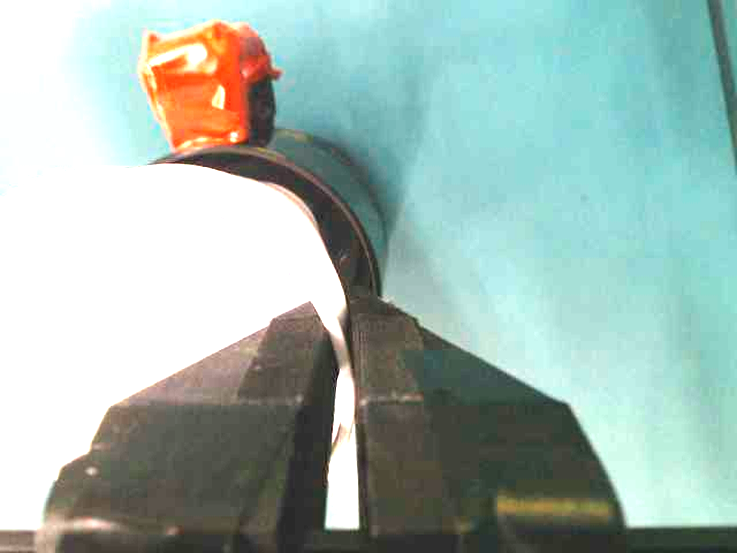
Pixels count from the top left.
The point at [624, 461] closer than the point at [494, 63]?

Nope.

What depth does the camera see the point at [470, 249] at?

Relative to the camera, the point at [470, 249] sits at a depth of 9.2 in.

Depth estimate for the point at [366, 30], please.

From where the picture was taken, the point at [366, 30] is about 8.5 in away.

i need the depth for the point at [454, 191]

In this image, the depth of the point at [454, 191] is roughly 9.0 in.

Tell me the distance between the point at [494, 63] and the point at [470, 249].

The segment joining the point at [494, 63] and the point at [470, 249] has a length of 2.3 in.

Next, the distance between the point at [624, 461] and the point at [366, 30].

The straight-line distance between the point at [624, 461] and the point at [366, 30] is 6.7 in.

